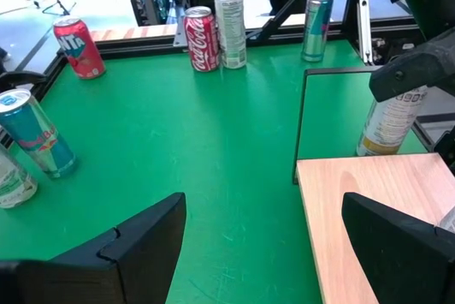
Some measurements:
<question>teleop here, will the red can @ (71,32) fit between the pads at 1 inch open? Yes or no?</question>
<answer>no</answer>
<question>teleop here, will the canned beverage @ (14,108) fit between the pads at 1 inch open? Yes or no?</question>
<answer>no</answer>
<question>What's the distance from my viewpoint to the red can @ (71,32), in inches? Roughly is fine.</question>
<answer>Its depth is about 22 inches.</answer>
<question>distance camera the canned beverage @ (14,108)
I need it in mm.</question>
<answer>I'd estimate 347 millimetres.</answer>
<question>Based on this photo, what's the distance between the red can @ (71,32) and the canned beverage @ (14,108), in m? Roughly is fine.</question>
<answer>Around 0.30 metres.</answer>
